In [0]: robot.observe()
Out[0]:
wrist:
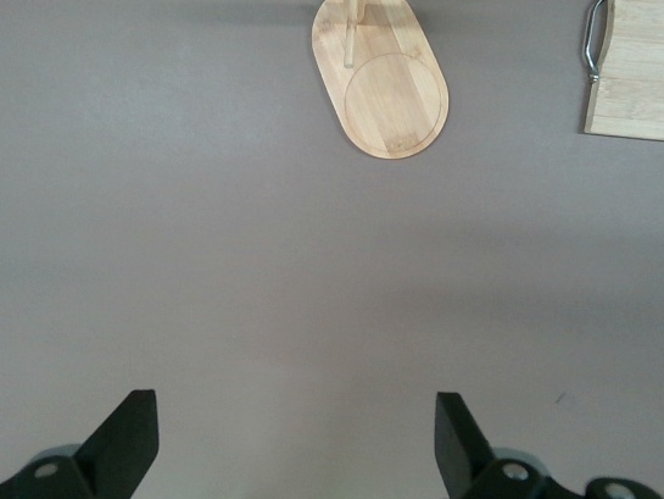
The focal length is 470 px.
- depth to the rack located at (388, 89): 0.58 metres
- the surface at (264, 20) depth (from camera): 0.58 metres
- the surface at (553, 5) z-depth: 0.57 metres
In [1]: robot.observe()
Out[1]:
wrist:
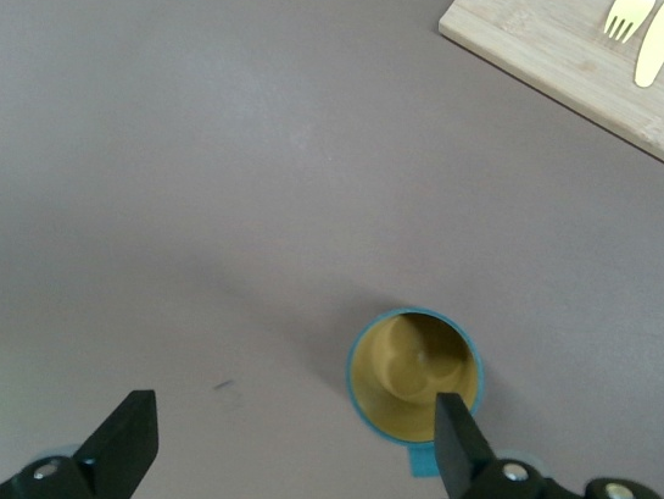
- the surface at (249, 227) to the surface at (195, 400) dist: 0.16 metres
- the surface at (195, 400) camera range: 0.42 metres
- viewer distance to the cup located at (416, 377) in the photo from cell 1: 0.38 metres
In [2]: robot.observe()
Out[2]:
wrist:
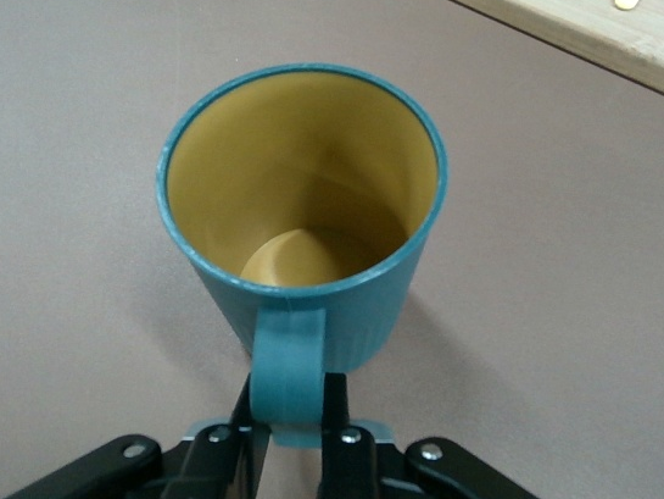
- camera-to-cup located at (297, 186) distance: 0.20 metres
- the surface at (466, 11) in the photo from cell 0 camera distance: 0.57 metres
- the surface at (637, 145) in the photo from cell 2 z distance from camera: 0.26 metres
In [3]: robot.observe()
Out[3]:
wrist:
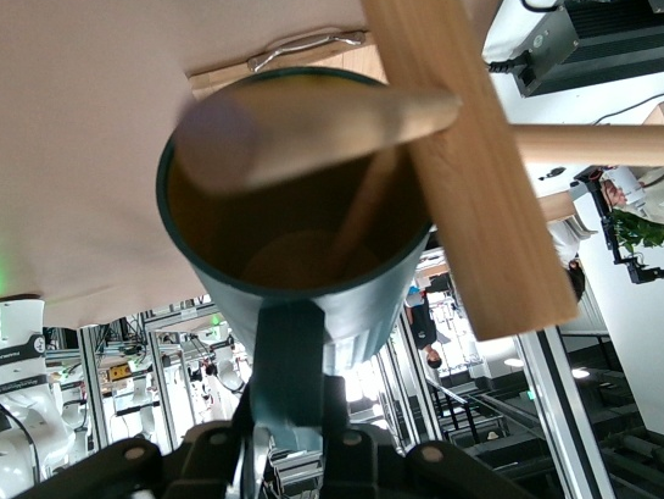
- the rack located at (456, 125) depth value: 0.12 metres
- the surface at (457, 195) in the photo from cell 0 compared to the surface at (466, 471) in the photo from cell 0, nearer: The surface at (466, 471) in the photo from cell 0
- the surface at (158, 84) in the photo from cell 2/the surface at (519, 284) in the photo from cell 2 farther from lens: The surface at (158, 84) in the photo from cell 2
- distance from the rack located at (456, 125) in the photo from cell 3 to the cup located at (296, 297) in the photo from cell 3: 0.06 metres
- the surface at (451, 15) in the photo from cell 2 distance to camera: 0.33 metres
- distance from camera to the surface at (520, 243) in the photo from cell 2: 0.23 metres
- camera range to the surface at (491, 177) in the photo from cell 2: 0.25 metres
